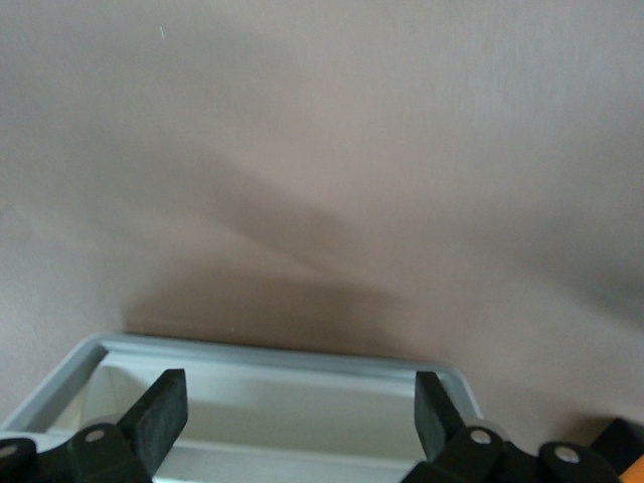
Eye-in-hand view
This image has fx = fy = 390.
Operator: Distance the end effector must still advance to draw even with the drawer at (283, 367)? I need it in centimetres. Tell me briefly.
Robot: Approximately 12.0 cm.
Operator: left or right for the drawer at (283, 367)
Tell me briefly.
Robot: Left for the drawer at (283, 367).
